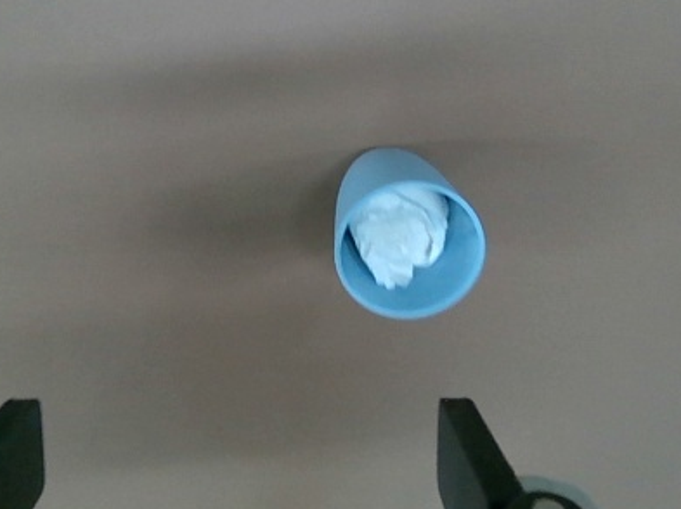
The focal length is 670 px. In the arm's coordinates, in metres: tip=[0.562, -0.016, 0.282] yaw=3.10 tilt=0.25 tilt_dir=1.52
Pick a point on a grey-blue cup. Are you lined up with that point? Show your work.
Grey-blue cup: at (408, 239)
Going straight down, the gripper lands at: (267, 110)
Gap right in the image: about 0.083 m
Gap up in the image: about -0.062 m
Image right, in the arm's axes = (cos(yaw), sin(yaw)) = (cos(3.10), sin(3.10)) = (-0.999, 0.042)
Image up, in the arm's axes = (-sin(yaw), cos(yaw)) = (-0.042, -0.999)
Move = gap right * image right + gap up * image up = 0.083 * (-0.999, 0.042) + (-0.062) * (-0.042, -0.999) = (-0.080, 0.065) m
New position = tip + move = (0.562, -0.016) + (-0.080, 0.065) = (0.482, 0.049) m
Length of the move = sqrt((-0.080)^2 + 0.065^2) = 0.103 m
Lined up (within 0.02 m)? 0.103 >= 0.02, so no
